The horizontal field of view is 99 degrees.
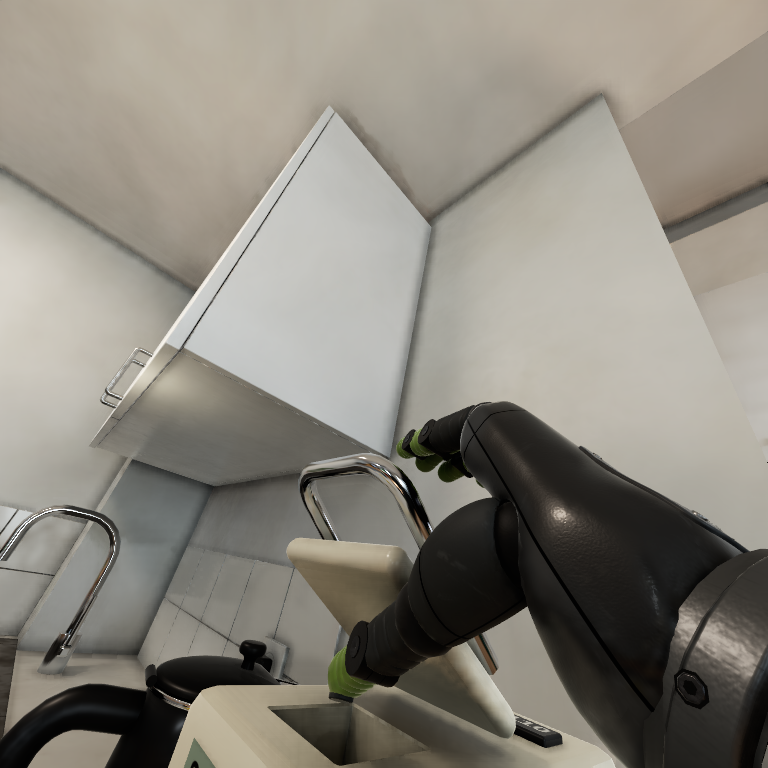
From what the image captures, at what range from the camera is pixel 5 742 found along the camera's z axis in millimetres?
208

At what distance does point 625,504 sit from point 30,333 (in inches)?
66.33

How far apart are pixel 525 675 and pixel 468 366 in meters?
0.43

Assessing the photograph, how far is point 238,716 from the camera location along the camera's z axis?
0.14 m

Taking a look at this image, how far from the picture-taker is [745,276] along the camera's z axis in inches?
54.85

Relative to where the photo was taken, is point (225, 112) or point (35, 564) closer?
point (225, 112)

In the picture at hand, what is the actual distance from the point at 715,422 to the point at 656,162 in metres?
1.39

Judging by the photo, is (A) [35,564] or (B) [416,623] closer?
(B) [416,623]

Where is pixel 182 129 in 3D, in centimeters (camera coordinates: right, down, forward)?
(-60.1, -75.9, 98.1)

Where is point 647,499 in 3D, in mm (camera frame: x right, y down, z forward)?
(57, 25, 72)

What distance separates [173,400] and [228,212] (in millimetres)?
901

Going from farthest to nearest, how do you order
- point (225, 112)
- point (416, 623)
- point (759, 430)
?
point (759, 430) > point (225, 112) > point (416, 623)

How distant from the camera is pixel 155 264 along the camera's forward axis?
148.0cm

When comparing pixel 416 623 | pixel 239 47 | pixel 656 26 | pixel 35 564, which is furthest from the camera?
pixel 35 564

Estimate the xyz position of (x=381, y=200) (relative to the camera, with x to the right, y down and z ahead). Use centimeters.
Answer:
(-0.7, -48.6, 87.1)

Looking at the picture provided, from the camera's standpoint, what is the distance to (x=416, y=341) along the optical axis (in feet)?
2.56

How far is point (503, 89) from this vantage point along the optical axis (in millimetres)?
776

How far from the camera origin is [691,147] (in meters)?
1.15

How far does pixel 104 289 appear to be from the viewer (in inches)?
52.40

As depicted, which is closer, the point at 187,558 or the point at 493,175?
the point at 493,175

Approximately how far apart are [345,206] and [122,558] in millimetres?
1243

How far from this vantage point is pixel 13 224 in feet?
3.90

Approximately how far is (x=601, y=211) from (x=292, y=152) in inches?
33.87
